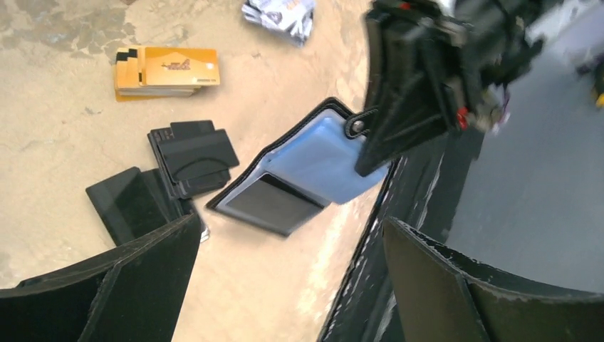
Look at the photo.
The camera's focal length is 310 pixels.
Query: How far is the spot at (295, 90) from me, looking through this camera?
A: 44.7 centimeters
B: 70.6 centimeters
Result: A: 44.7 centimeters
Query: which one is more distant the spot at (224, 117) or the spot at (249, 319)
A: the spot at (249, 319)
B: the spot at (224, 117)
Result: B: the spot at (224, 117)
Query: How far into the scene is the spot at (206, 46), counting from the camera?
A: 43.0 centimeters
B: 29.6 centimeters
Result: A: 43.0 centimeters
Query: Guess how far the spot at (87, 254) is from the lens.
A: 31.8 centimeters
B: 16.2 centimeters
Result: A: 31.8 centimeters
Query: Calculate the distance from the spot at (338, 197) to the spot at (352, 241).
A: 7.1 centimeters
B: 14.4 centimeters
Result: B: 14.4 centimeters
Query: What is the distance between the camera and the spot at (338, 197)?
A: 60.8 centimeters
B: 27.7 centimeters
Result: B: 27.7 centimeters
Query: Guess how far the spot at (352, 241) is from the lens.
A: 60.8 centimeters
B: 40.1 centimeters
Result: B: 40.1 centimeters
